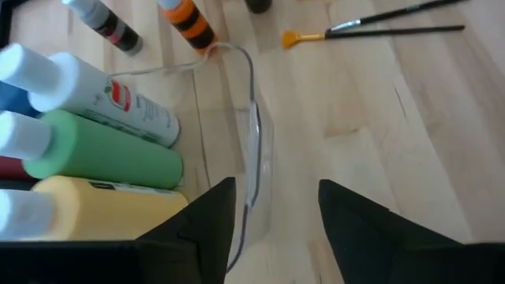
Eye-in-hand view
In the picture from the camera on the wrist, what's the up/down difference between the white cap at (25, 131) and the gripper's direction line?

up: 0.3 in

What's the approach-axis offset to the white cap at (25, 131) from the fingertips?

2.3 in

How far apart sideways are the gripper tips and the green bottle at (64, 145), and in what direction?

left: 5.5 in

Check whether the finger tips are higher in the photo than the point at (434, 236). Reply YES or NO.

YES

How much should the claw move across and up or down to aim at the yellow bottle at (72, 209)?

left: 5.0 in, then down: 1.5 in

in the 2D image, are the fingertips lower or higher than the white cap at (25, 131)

lower

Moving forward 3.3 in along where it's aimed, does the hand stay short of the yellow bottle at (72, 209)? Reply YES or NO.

NO

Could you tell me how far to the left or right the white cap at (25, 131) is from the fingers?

left: 6.2 in

